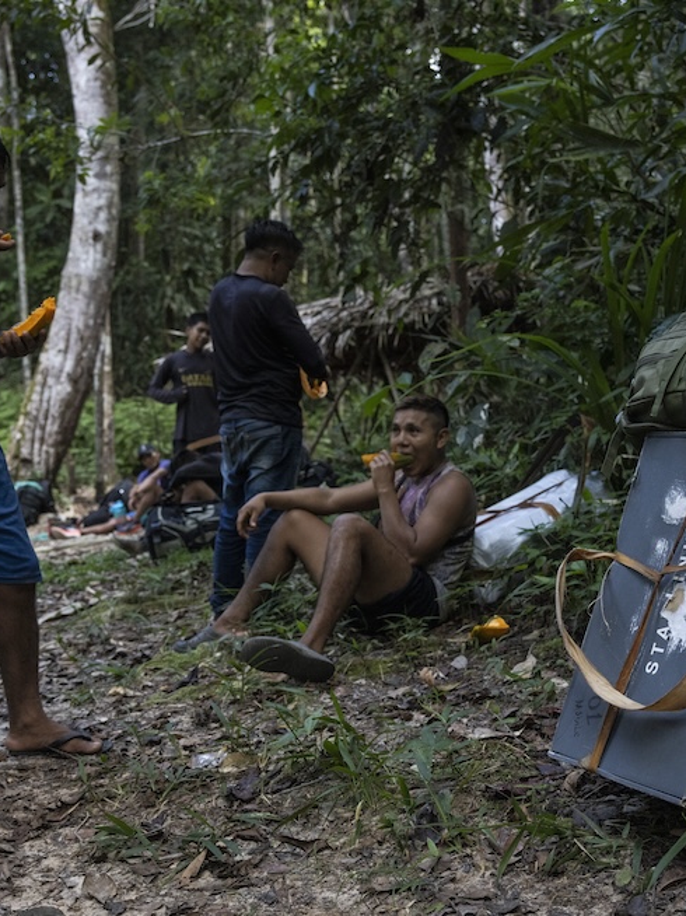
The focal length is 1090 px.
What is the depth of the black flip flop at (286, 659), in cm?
380.5
